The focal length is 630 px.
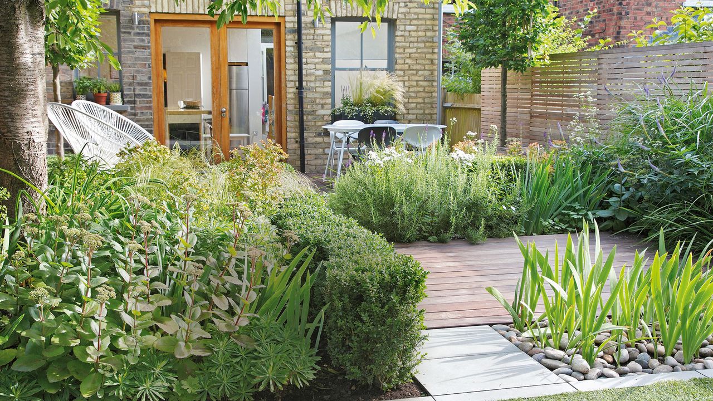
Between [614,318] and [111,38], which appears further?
[111,38]

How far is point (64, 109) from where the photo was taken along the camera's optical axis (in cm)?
580

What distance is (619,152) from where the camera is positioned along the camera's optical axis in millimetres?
5430

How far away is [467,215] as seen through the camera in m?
4.79

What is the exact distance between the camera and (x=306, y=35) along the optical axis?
907cm

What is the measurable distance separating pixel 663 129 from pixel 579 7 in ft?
26.2

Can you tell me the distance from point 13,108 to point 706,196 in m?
4.37

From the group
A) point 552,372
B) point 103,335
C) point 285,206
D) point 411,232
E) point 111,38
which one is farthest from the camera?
point 111,38

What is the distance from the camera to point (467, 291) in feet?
11.5

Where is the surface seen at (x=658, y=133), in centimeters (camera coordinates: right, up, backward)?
(246, 54, -512)

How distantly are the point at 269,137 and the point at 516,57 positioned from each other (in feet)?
12.2

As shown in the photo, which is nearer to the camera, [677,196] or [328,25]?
[677,196]

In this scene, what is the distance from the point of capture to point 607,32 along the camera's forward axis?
1141 cm

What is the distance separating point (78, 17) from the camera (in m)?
4.10

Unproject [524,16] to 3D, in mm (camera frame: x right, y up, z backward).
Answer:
(2243, 2451, -8375)

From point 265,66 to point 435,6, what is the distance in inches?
108

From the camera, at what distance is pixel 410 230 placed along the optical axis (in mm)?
4570

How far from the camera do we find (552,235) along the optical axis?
4.84 meters

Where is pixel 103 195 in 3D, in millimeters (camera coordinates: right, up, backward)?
(-1287, 27, -3188)

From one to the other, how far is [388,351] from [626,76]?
625cm

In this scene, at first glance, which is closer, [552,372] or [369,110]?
[552,372]

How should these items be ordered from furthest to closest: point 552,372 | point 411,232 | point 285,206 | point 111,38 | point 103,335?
1. point 111,38
2. point 411,232
3. point 285,206
4. point 552,372
5. point 103,335

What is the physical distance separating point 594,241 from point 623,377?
233 cm
